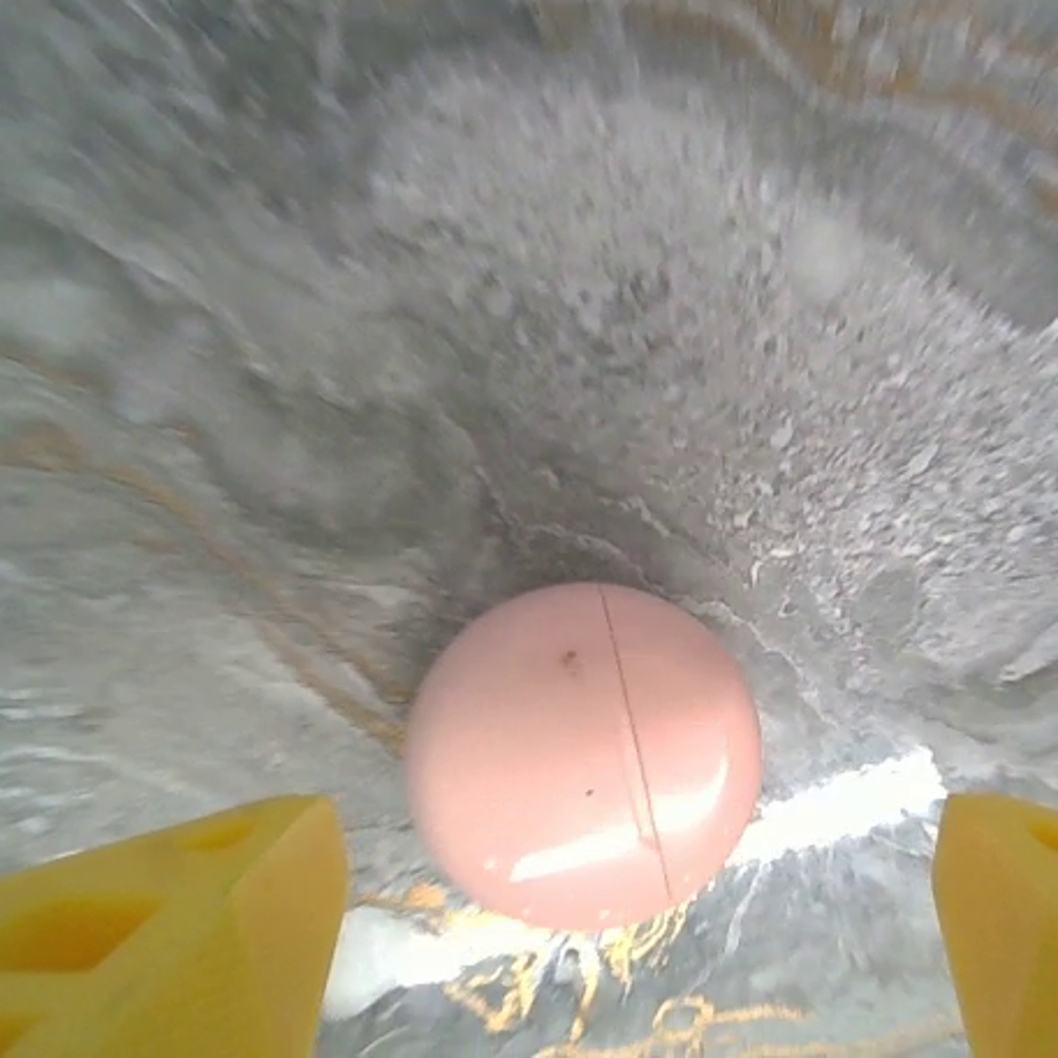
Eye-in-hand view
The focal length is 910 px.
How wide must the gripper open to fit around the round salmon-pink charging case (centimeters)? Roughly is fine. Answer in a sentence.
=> Measured across, the round salmon-pink charging case comes to 5 centimeters.
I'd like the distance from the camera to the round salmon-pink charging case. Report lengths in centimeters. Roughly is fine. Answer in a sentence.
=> The round salmon-pink charging case has a depth from the camera of 11 centimeters.
